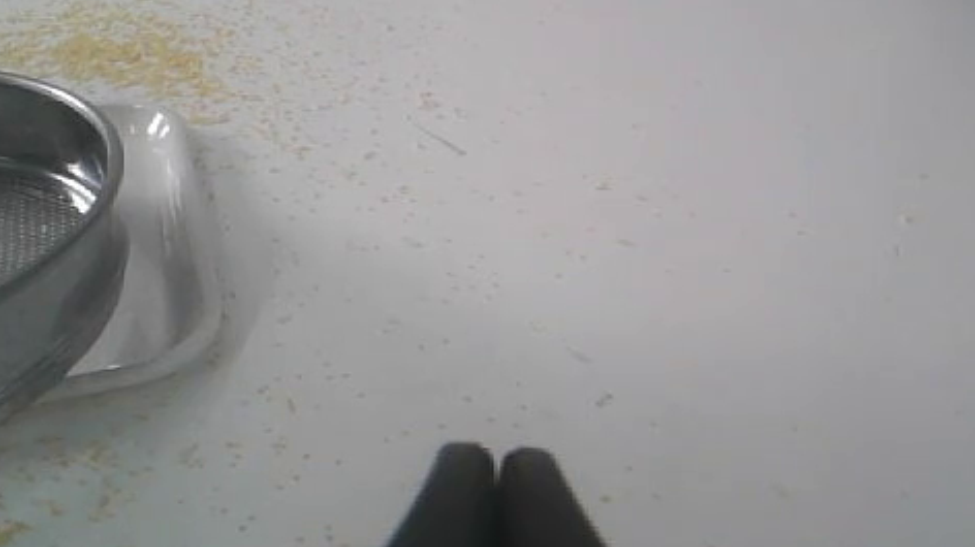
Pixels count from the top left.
- the sieve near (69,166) distance along gripper axis (inches): 11.5
- the tray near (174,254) distance from viewpoint (inches): 16.1
- sideways move to the tray (inches; use signs: + is right): -4.9
